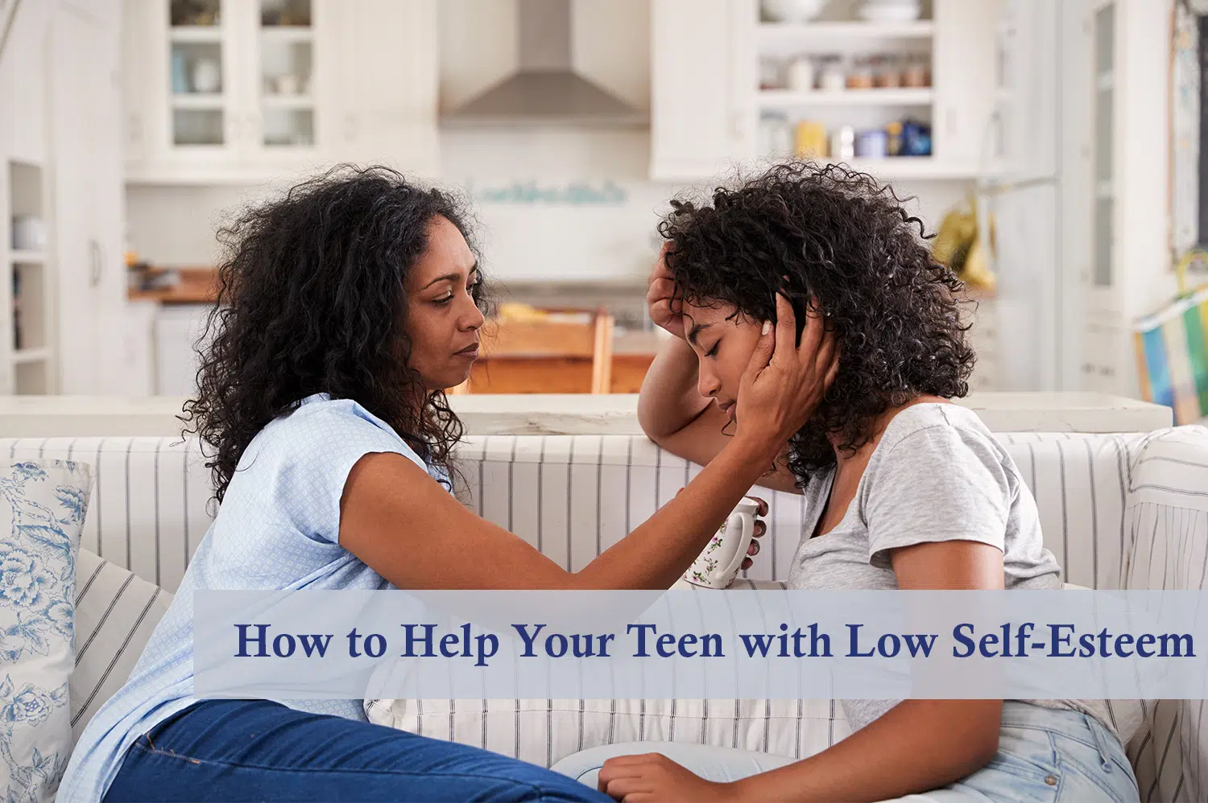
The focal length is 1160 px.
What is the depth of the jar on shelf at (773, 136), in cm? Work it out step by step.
Endpoints: (775, 113), (775, 158)
Actual size ≈ 20.1 cm
Size in pixels = 158 - 113 = 45 px
Depth = focal length · actual size / size in pixels = 1160 · 20.1 / 45 = 518.1 cm
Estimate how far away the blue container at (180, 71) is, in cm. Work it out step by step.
Endpoints: (177, 49), (180, 93)
Actual size ≈ 20.4 cm
Size in pixels = √((180 - 177)² + (93 - 49)²) = 44 px
Depth = focal length · actual size / size in pixels = 1160 · 20.4 / 44 = 537.8 cm
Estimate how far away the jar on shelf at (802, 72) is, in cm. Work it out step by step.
Endpoints: (800, 57), (800, 91)
Actual size ≈ 15.4 cm
Size in pixels = 91 - 57 = 34 px
Depth = focal length · actual size / size in pixels = 1160 · 15.4 / 34 = 525.4 cm
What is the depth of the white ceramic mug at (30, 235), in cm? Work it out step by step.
Endpoints: (28, 214), (28, 250)
Actual size ≈ 12.1 cm
Size in pixels = 250 - 214 = 36 px
Depth = focal length · actual size / size in pixels = 1160 · 12.1 / 36 = 389.9 cm
